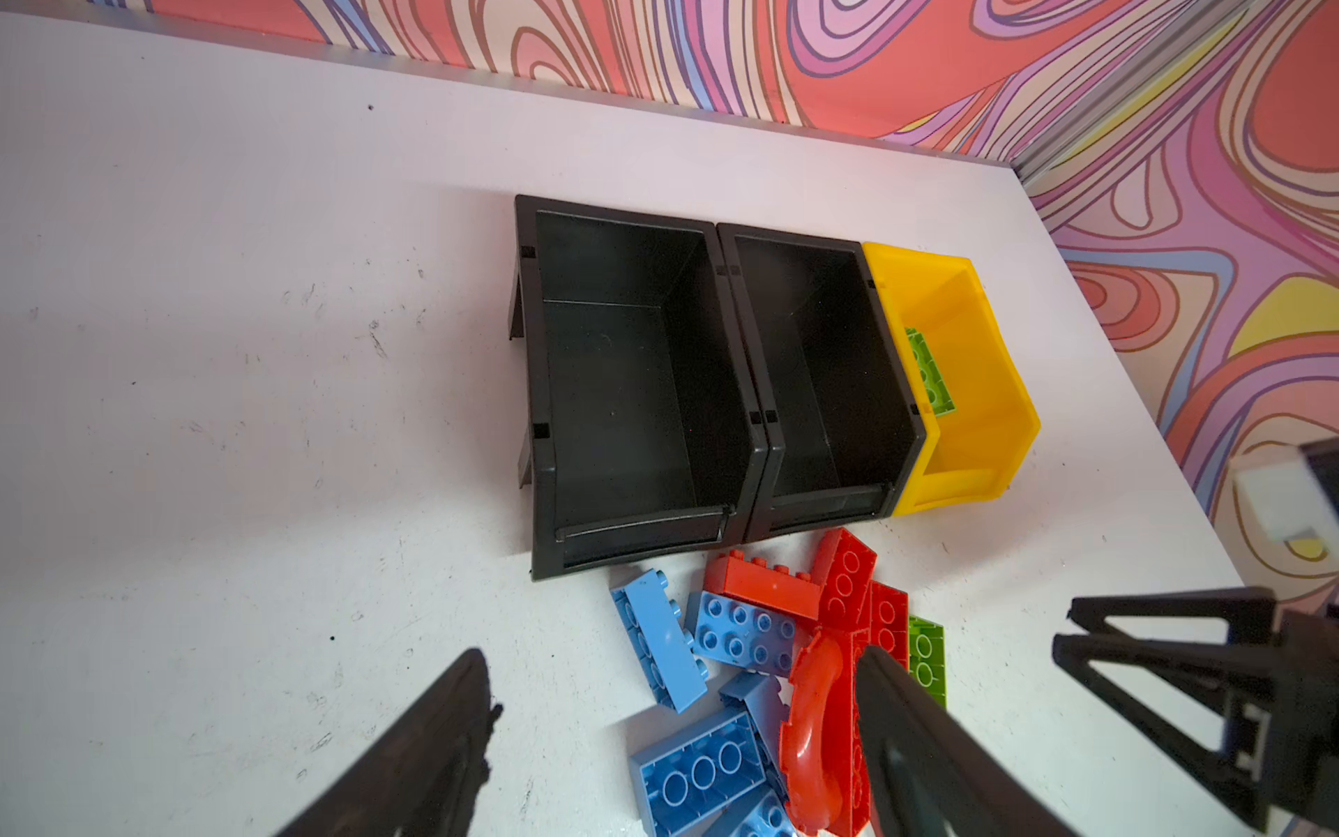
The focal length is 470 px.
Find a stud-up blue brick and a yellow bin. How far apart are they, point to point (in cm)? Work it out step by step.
Stud-up blue brick: pixel (662, 643), depth ≈ 25.0 cm
Yellow bin: pixel (978, 437), depth ≈ 38.8 cm
Offset in the image plane ≈ 27.6 cm
Depth offset = 38.8 - 25.0 = 13.8 cm
Distance = sqrt(offset in the image plane^2 + depth offset^2) = sqrt(27.6^2 + 13.8^2) = 30.9 cm
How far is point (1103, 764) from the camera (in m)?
0.35
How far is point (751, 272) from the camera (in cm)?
33.0
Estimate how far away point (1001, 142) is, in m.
0.66
